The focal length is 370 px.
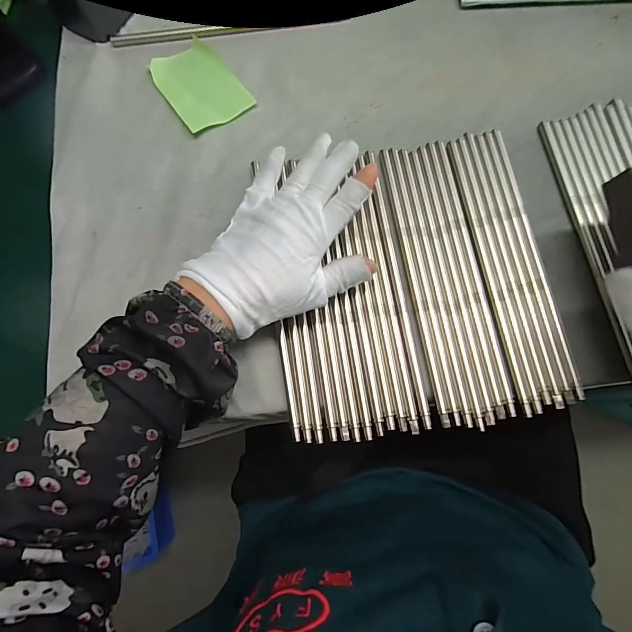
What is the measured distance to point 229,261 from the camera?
0.769ft

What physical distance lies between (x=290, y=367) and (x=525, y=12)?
409 millimetres

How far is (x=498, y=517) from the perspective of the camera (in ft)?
1.07

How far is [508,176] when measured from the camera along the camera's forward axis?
305 millimetres

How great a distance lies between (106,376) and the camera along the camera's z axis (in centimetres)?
19.6

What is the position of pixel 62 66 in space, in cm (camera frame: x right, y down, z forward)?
(-24.2, -23.8, 35.1)

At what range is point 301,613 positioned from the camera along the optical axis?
16.9 centimetres

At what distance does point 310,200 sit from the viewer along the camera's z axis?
26.5 cm

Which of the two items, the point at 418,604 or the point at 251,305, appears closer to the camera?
the point at 418,604

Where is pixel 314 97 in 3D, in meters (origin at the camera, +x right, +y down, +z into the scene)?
(-0.001, -0.199, 0.336)

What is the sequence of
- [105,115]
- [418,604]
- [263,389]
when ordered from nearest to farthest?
[418,604] → [263,389] → [105,115]

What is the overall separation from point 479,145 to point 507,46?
0.12 meters

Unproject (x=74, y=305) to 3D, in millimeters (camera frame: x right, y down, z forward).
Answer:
(-187, -8, 286)

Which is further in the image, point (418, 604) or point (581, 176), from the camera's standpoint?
point (581, 176)

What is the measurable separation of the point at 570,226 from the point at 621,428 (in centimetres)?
56.4

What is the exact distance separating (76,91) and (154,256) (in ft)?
0.62

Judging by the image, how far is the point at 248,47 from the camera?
34.5 centimetres

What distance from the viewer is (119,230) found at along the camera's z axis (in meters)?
0.30

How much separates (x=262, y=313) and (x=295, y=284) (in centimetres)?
2.8

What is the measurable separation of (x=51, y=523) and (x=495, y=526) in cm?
31.1

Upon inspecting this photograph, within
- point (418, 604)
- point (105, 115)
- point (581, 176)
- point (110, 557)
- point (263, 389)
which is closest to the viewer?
point (418, 604)

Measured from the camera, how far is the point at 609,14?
357 millimetres

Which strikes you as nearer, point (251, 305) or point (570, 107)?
point (251, 305)
